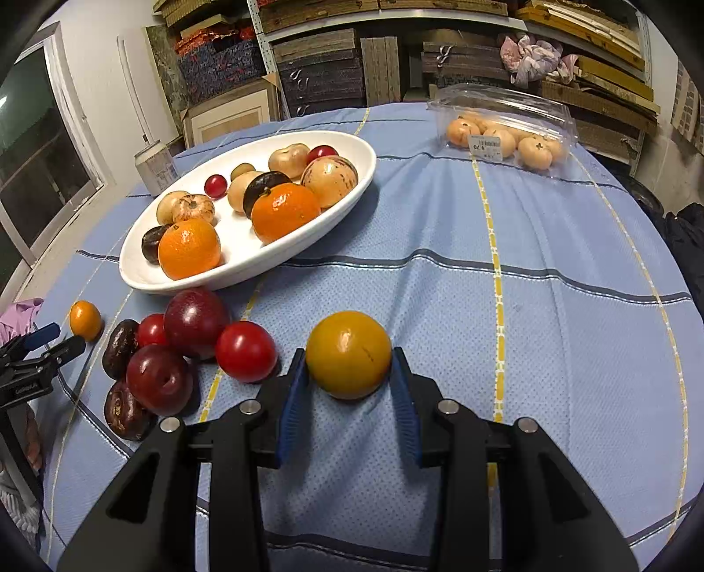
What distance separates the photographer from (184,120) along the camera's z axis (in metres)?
1.10

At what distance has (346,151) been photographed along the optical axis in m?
0.24

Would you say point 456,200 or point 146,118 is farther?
point 146,118

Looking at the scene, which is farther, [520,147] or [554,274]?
[520,147]

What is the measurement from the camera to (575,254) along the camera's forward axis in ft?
0.48

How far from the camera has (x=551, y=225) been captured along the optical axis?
0.17 meters

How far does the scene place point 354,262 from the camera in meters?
0.17

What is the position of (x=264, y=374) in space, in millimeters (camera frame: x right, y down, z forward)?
(-40, 41, 122)

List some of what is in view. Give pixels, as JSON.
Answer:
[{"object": "shelves", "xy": [469, 14]}]

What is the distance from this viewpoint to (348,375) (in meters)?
0.10

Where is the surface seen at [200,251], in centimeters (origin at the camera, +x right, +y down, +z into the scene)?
(-9.7, -2.5, 15.8)

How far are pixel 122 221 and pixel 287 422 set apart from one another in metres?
0.49

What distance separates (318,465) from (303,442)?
1.3cm

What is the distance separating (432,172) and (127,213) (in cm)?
49.7

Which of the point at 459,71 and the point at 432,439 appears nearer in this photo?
the point at 432,439

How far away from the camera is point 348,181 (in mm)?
187

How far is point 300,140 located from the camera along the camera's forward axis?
287mm

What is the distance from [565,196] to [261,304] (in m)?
0.29
